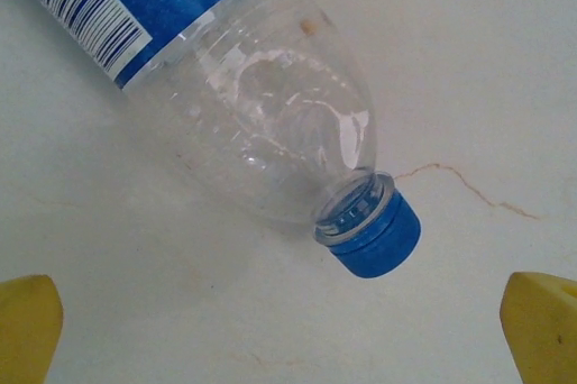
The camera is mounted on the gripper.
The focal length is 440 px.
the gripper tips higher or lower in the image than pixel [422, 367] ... Higher
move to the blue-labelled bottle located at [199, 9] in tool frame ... Left by 0.019 metres, then up by 0.053 metres, then forward by 0.039 metres
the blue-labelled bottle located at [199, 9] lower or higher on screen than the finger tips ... Higher
